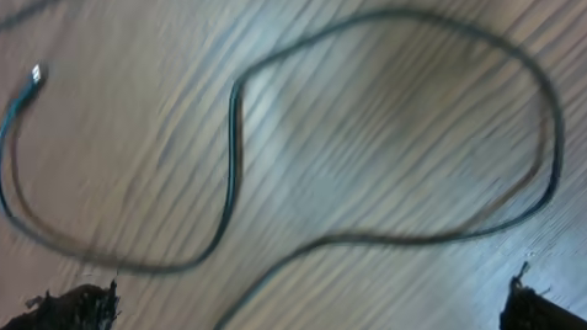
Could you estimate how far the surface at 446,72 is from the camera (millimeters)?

Its depth is about 227 mm.

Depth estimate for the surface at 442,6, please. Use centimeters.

About 21.7 cm.

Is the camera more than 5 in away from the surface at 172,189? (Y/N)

Y

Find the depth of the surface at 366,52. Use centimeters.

Its depth is about 23.0 cm.

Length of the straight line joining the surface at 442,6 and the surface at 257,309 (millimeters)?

Roughly 232 mm.

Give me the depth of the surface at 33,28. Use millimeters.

Estimated at 255 mm.

